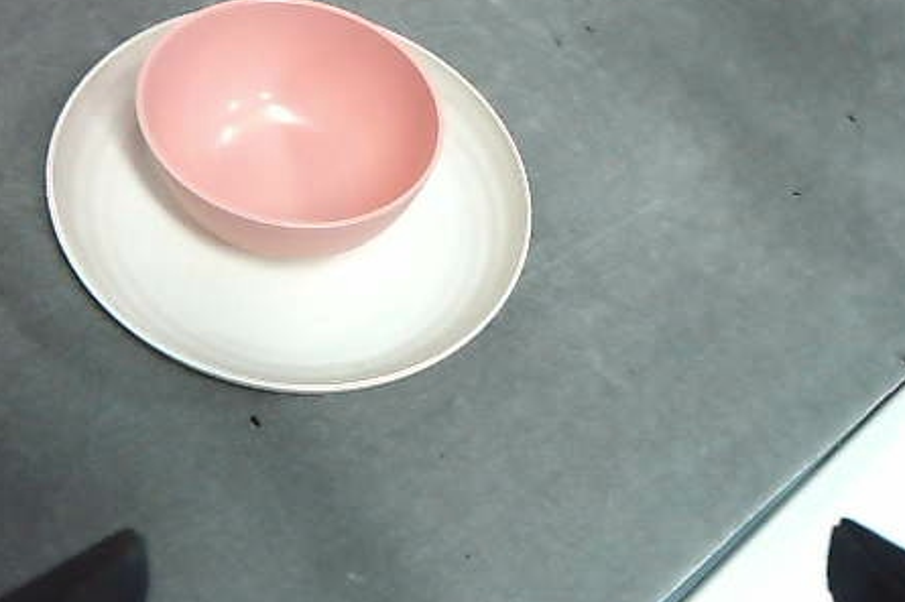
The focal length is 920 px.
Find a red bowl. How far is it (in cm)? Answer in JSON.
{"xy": [287, 121], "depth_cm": 42.9}
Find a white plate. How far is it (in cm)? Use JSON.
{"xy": [377, 318], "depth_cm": 39.6}
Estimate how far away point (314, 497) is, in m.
0.355
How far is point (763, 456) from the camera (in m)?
0.418
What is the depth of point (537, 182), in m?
0.461
